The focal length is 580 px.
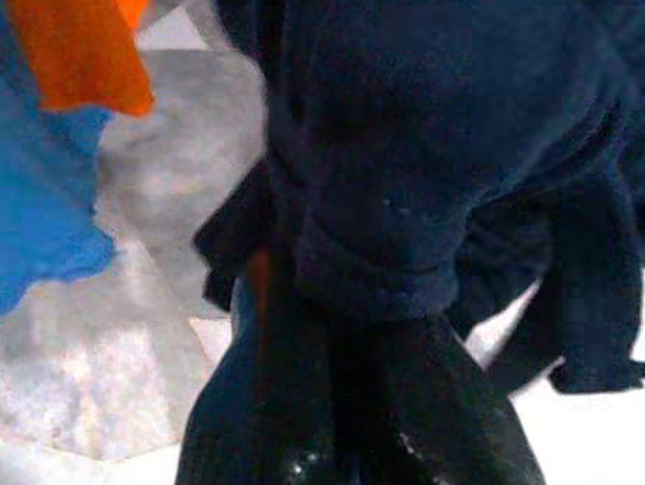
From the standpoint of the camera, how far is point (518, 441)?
0.062 metres

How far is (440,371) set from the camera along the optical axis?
6.4 cm

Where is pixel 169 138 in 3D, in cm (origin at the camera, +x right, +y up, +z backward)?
(-22.3, 15.0, -81.6)

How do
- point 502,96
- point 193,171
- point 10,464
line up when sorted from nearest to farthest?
1. point 502,96
2. point 10,464
3. point 193,171

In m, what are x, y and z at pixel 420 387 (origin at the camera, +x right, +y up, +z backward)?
(0.011, -0.016, -0.063)

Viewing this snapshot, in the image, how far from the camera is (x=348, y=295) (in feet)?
0.221

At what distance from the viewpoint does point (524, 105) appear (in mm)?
62

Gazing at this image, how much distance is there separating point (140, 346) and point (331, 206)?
0.686 meters

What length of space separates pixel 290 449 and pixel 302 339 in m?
0.013

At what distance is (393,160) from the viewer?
0.063 meters

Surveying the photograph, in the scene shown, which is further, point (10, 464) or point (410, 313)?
point (10, 464)

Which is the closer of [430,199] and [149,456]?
[430,199]

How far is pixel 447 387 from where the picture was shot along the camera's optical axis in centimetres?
6.3

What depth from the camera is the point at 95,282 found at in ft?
2.373

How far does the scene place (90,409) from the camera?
2.178ft

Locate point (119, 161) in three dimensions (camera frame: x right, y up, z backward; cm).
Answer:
(-29.1, 11.5, -79.5)

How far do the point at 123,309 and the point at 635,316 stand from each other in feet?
2.216

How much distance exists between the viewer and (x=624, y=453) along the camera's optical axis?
71.1 centimetres

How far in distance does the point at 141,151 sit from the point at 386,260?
0.796 m

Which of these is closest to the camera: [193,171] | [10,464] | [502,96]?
[502,96]

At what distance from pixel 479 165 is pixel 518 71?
1.1cm
